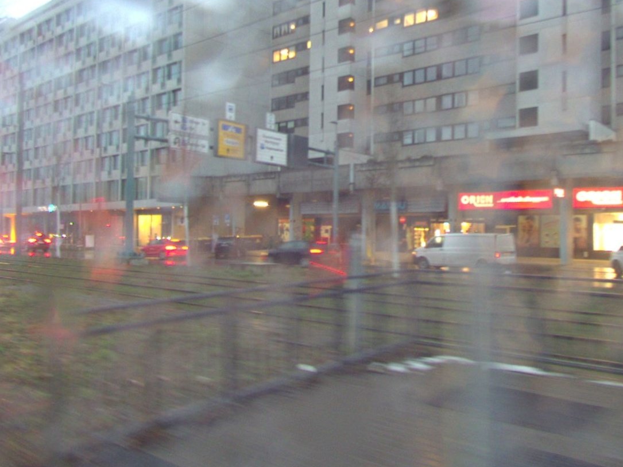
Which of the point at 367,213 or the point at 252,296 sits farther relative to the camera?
the point at 367,213

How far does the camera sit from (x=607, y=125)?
1670 inches

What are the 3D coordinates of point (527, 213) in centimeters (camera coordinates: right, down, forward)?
(1514, -141, 4010)

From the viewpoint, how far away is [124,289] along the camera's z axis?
14.8m

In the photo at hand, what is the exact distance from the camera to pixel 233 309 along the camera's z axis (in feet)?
35.4

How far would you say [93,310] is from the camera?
10.3 meters

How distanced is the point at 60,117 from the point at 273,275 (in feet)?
214

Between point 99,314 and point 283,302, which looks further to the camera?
point 283,302

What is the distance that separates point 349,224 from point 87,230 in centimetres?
3829

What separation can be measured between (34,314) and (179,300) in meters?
3.33

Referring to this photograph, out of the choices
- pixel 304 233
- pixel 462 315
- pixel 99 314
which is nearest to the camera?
pixel 99 314

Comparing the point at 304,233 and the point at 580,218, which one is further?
the point at 304,233

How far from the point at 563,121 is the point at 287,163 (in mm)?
22358

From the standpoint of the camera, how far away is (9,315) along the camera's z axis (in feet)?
31.1

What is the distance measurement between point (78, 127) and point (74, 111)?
215 cm

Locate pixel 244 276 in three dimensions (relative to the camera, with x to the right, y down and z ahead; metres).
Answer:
(-2.18, 1.38, 18.72)

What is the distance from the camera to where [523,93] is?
144 ft

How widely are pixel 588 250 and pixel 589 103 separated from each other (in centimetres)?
1078

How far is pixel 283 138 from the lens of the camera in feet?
107

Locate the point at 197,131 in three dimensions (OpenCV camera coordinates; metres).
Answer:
(-5.62, -4.88, 28.07)

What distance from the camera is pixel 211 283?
17187 mm

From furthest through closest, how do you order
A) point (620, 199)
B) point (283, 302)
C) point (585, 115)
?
point (585, 115), point (620, 199), point (283, 302)

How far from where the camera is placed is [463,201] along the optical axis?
37.4 metres
